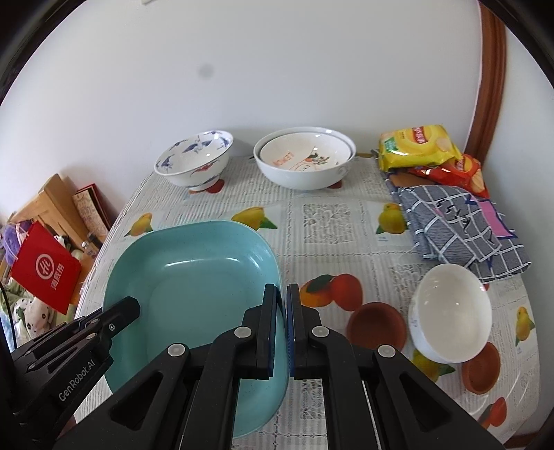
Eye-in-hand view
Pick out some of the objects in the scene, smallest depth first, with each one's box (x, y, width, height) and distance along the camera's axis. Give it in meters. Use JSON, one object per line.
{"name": "brown clay saucer", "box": [346, 302, 61, 48], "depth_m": 0.214}
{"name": "yellow chip bag", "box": [379, 125, 83, 46], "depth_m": 0.320}
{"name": "white bowl", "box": [253, 127, 103, 63], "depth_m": 0.448}
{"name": "white bowl", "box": [154, 130, 79, 61], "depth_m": 0.472}

